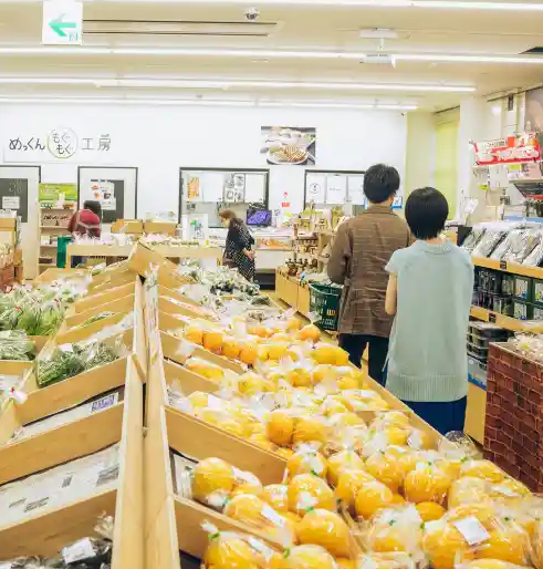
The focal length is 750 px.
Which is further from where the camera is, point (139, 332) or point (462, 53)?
point (462, 53)

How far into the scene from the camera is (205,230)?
31.5 ft

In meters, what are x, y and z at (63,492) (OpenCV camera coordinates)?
(-0.53, 0.53, 1.91)

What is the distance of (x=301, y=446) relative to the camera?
87.3 inches

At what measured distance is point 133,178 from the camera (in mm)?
16134

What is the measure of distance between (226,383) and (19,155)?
14632 millimetres

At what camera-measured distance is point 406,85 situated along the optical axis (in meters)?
12.3

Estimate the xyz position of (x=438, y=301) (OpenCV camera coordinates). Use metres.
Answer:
(0.74, 0.08, 3.34)

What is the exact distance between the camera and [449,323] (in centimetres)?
336

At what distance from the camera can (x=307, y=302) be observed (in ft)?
34.1

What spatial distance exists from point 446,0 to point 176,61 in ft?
15.5

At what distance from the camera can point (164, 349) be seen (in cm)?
328

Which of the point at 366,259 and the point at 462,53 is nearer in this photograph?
the point at 366,259

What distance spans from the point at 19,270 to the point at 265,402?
11932 mm

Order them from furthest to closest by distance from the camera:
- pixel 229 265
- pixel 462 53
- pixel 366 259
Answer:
1. pixel 229 265
2. pixel 462 53
3. pixel 366 259

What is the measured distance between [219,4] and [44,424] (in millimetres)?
6292

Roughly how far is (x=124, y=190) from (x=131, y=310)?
12316mm

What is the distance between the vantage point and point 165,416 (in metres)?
1.98

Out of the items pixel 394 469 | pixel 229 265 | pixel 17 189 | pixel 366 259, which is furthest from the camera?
pixel 17 189

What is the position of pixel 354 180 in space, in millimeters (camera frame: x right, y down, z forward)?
(1797, -2243, 16308)

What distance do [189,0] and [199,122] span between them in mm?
9464

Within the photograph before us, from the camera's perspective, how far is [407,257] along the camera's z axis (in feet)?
11.0
